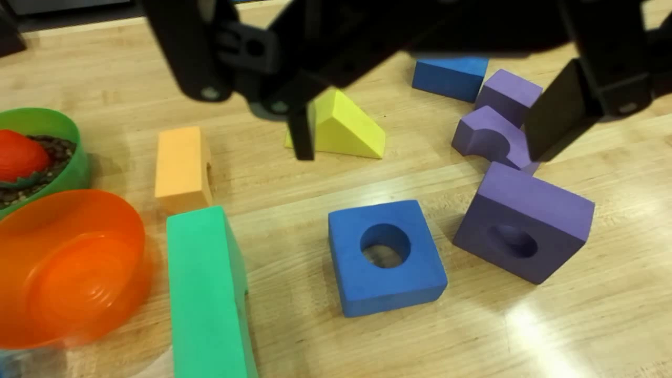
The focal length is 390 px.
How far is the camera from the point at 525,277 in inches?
11.39

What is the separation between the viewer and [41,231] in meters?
0.302

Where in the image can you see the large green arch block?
(207, 294)

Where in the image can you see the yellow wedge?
[349, 128]

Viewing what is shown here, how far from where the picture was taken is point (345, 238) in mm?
270

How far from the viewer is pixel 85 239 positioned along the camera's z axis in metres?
0.316

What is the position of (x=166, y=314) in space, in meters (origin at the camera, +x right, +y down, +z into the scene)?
(-0.127, 0.091, 0.284)

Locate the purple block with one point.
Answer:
(530, 207)

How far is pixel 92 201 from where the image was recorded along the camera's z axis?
0.307 meters

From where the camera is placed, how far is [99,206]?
0.309 m

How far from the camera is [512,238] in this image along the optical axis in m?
0.287

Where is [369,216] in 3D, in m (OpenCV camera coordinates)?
(0.022, 0.019, 0.280)

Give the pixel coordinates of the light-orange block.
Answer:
[181, 163]

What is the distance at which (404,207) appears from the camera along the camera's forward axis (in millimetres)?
286
